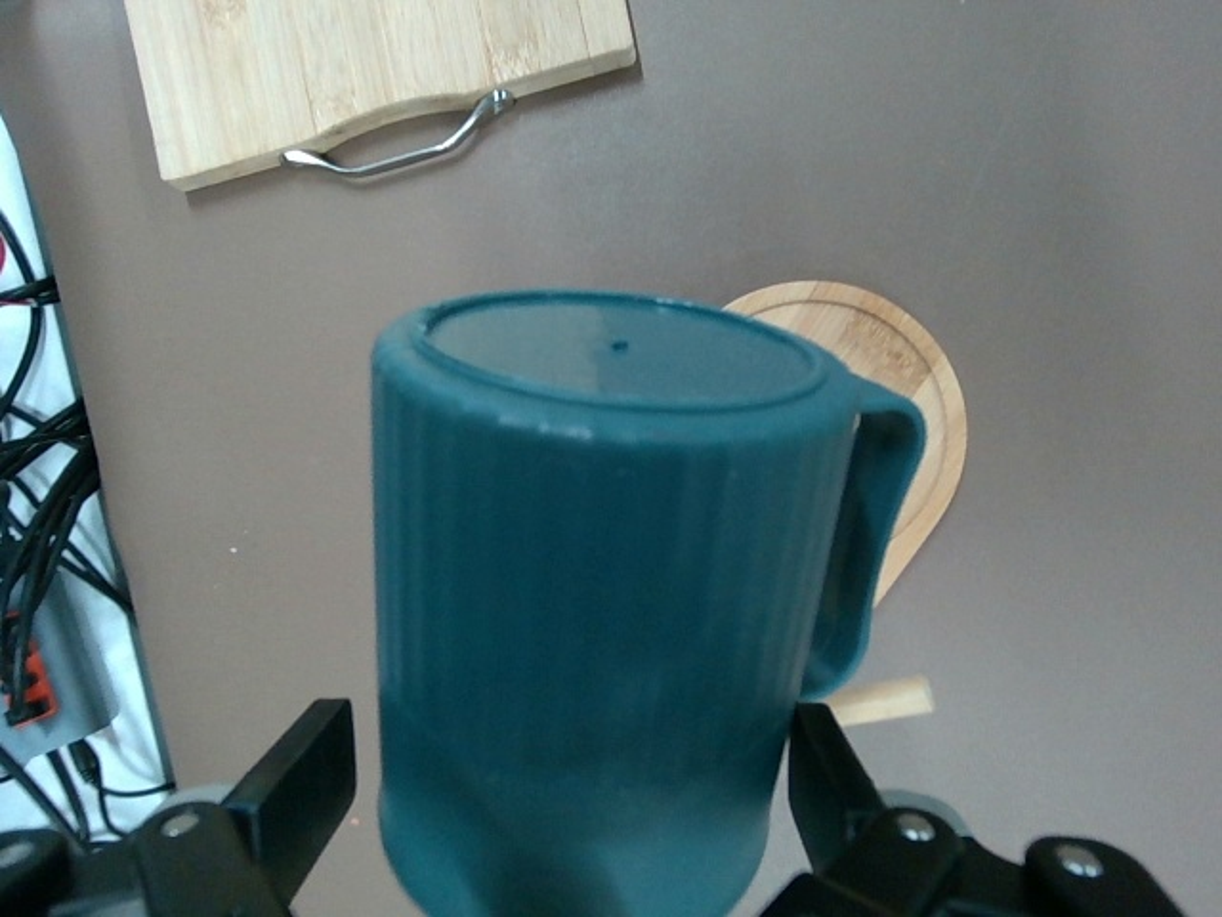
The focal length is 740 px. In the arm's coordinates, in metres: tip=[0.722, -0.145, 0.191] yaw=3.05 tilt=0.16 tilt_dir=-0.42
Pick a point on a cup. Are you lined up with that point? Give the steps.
Cup: pixel (638, 495)
Going straight down, the gripper lands at: (570, 746)
Gap right in the image ≈ 0.024 m
Gap up in the image ≈ 0.060 m
Image right, in the arm's axes = (cos(yaw), sin(yaw)) = (cos(3.05), sin(3.05)) = (-0.996, 0.091)
Image up, in the arm's axes = (-sin(yaw), cos(yaw)) = (-0.091, -0.996)
Move = gap right * image right + gap up * image up = 0.024 * (-0.996, 0.091) + 0.060 * (-0.091, -0.996) = (-0.029, -0.058) m
Goal = tip + move = (0.722, -0.145) + (-0.029, -0.058) = (0.693, -0.203) m
Length of the move = sqrt((-0.029)^2 + (-0.058)^2) = 0.065 m
Lined up (within 0.02 m)? 0.065 >= 0.02, so no
